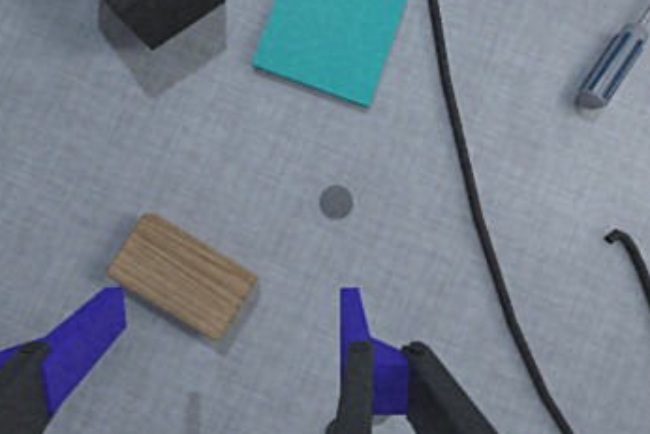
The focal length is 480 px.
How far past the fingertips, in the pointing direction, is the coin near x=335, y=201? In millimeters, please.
Estimated 114 mm.
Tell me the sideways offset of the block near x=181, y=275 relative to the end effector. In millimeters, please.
45 mm to the left, approximately.
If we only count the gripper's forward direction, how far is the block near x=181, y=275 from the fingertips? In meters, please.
0.082 m in the pointing direction.
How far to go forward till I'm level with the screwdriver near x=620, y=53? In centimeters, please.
Roughly 13.1 cm ahead of the tips.
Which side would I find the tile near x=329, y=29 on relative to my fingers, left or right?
My answer: right.
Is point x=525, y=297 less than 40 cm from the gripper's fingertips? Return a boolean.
True
